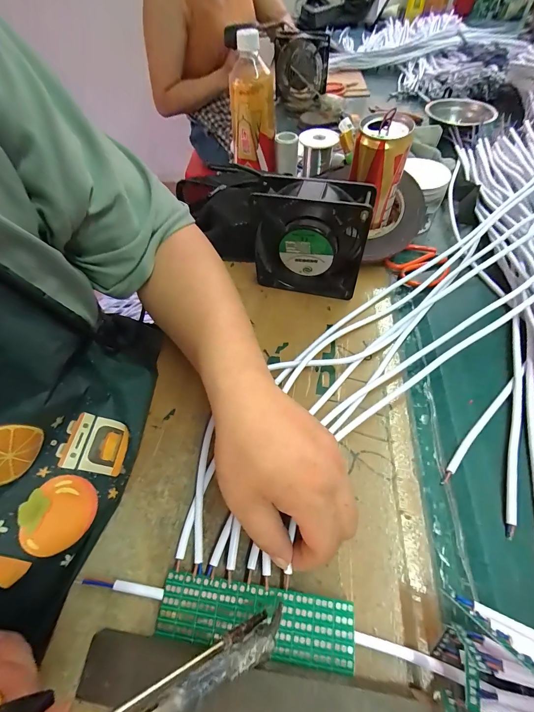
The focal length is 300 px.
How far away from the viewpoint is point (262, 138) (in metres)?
0.492

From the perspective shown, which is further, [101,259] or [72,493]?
[101,259]

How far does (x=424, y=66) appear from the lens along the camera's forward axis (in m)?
0.796

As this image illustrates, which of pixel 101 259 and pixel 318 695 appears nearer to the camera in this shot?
pixel 318 695

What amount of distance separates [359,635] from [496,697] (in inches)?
2.80

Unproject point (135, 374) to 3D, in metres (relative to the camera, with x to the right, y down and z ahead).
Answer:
(-0.131, 0.018, 0.299)

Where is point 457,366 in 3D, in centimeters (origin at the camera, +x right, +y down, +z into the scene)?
(19.4, 1.1, 30.8)

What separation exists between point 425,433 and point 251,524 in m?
0.178

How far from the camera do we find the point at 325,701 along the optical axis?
170 millimetres

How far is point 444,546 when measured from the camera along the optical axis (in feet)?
0.737

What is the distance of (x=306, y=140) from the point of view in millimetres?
489

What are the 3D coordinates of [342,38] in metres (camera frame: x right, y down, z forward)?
(0.266, -1.111, 1.056)

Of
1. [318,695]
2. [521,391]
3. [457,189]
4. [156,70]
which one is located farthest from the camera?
[156,70]

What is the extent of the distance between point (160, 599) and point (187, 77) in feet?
4.315

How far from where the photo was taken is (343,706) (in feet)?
0.552

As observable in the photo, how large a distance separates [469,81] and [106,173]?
90.7cm

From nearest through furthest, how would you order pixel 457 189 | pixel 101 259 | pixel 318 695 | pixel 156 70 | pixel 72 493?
pixel 318 695 < pixel 72 493 < pixel 101 259 < pixel 457 189 < pixel 156 70

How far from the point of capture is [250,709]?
17.1 cm

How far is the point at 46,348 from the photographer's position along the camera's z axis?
0.206m

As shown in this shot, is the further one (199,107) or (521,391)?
(199,107)

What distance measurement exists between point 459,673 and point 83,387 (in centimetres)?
31.4

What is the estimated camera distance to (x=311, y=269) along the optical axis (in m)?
0.344

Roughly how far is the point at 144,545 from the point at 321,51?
937 mm
